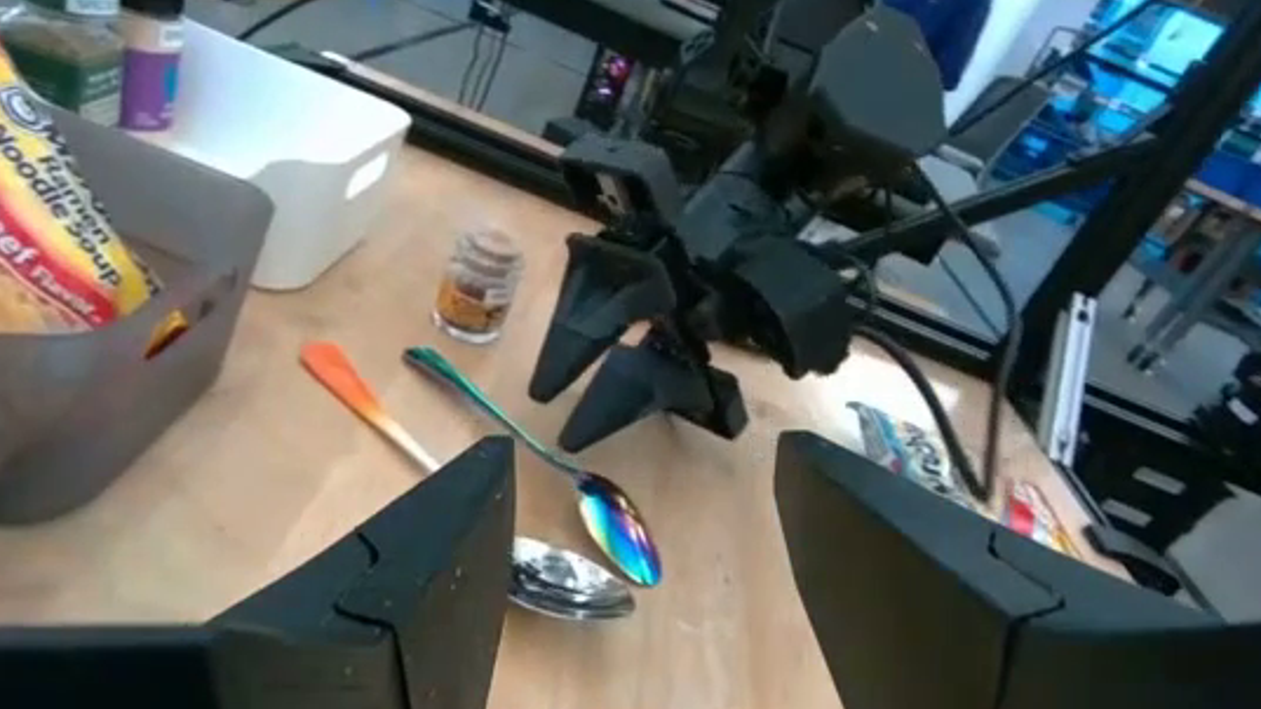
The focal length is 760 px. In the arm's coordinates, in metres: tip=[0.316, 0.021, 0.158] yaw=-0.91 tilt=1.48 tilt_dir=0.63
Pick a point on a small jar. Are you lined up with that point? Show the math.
Small jar: pixel (477, 285)
Going straight down, the gripper lands: below the image
Gap right in the image ~ -0.024 m
Gap up in the image ~ 0.292 m
Image right, in the arm's axes = (cos(yaw), sin(yaw)) = (cos(-0.91), sin(-0.91)) = (0.614, -0.790)
Image up, in the arm's axes = (-sin(yaw), cos(yaw)) = (0.790, 0.614)
Move = gap right * image right + gap up * image up = -0.024 * (0.614, -0.790) + 0.292 * (0.790, 0.614) = (0.216, 0.198) m
Target = tip + move = (0.316, 0.021) + (0.216, 0.198) = (0.532, 0.219) m
Length of the move = sqrt(0.216**2 + 0.198**2) = 0.293 m
Lined up (within 0.02 m)? 0.293 >= 0.02, so no
